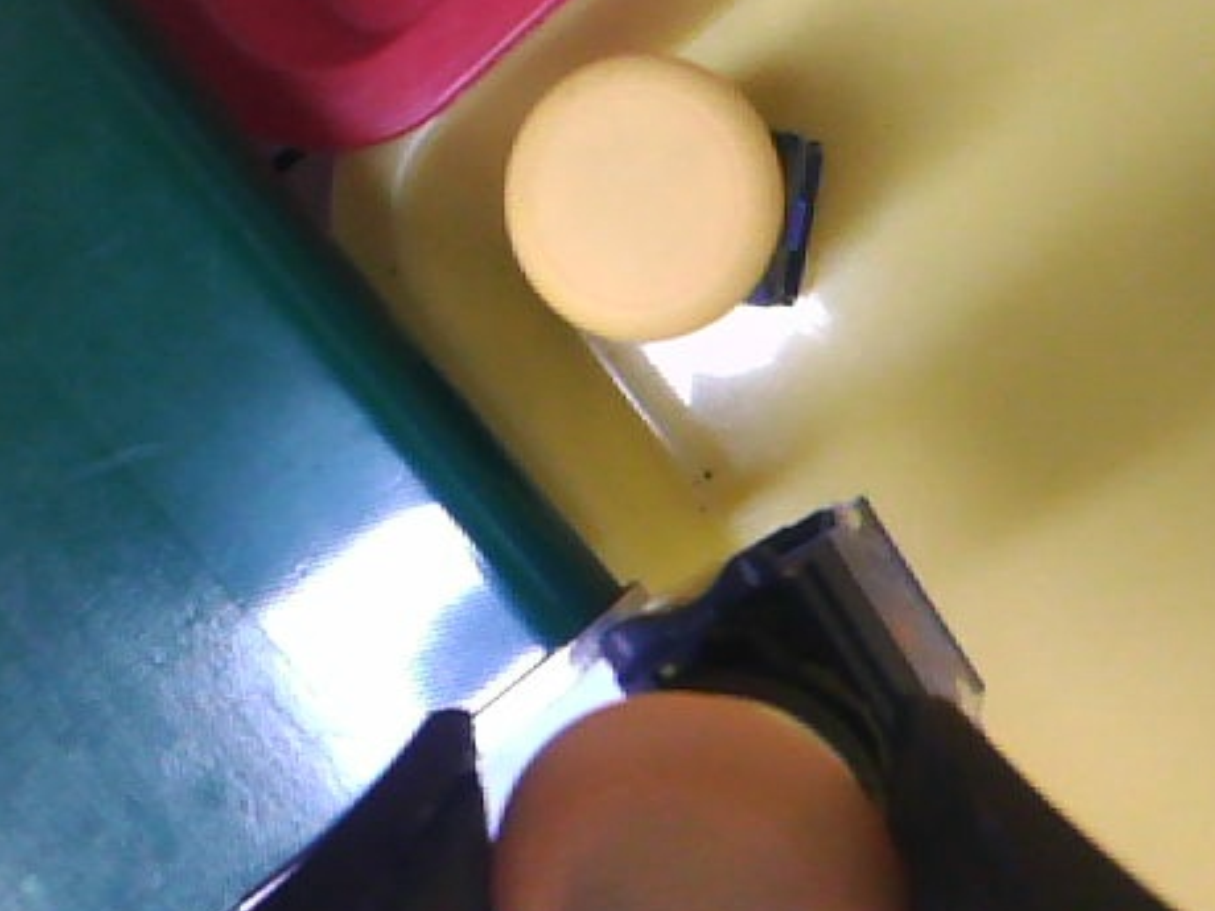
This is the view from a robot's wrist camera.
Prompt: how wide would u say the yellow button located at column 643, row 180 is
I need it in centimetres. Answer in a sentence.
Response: The real width of the yellow button located at column 643, row 180 is roughly 3.9 cm.

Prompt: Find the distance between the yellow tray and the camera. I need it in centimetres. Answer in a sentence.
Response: By my estimate, the yellow tray is 24.3 cm from the camera.

